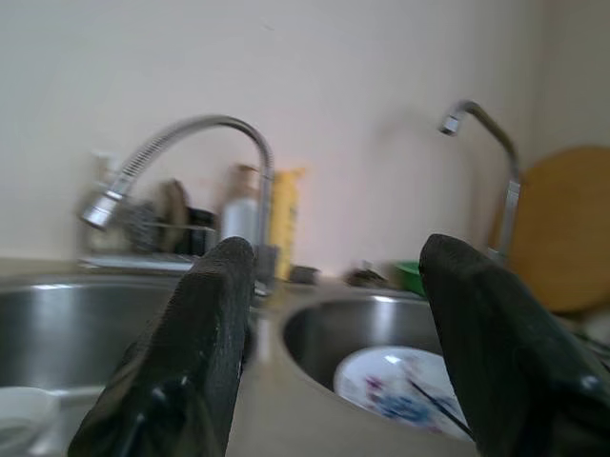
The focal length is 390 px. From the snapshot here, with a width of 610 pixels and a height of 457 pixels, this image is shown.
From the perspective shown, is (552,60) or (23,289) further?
(552,60)

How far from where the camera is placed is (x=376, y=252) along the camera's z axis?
70.8 cm

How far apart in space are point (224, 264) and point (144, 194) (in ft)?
1.900

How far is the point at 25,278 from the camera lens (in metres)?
0.500

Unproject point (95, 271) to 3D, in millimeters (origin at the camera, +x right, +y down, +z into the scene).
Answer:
(-297, 69, 548)

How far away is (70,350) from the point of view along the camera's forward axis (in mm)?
486

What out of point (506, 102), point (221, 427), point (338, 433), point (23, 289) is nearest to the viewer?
point (221, 427)

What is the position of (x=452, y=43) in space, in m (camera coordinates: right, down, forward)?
(0.304, -0.372, 0.797)

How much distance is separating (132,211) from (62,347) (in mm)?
197

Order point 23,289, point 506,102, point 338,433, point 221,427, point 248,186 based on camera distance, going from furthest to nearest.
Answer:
point 506,102 → point 248,186 → point 23,289 → point 338,433 → point 221,427

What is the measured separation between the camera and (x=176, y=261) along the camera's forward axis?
1.884 feet

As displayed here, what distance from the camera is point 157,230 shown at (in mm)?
571

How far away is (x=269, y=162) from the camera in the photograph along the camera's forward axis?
0.544 metres

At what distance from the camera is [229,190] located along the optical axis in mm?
633

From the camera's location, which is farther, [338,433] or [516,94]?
[516,94]

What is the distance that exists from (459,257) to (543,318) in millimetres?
25

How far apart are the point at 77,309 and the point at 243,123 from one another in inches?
12.85

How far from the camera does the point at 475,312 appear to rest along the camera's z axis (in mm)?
70

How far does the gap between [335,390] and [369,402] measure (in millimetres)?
47

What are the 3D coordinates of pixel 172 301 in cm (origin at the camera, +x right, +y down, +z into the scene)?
(-2.3, 1.3, 6.6)

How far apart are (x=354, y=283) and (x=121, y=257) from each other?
369 millimetres

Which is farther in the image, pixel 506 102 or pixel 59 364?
pixel 506 102

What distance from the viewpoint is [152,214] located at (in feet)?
1.867
